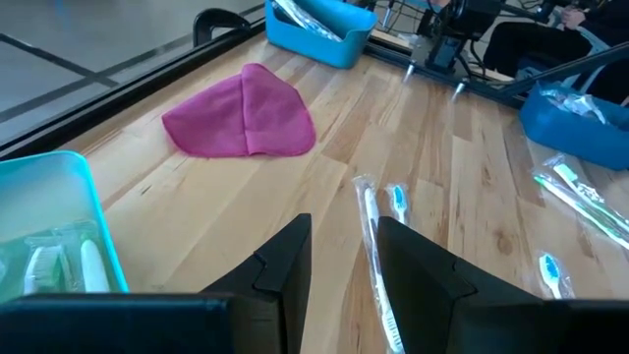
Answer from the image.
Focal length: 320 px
how far till the fingertips are even with the toothbrush located at (548, 268)
Give it in mm.
Approximately 178 millimetres

how far should the hand go to the side and up or down to be in front of the toothbrush located at (548, 268)
Give it in mm.
Right: 229 millimetres and down: 142 millimetres

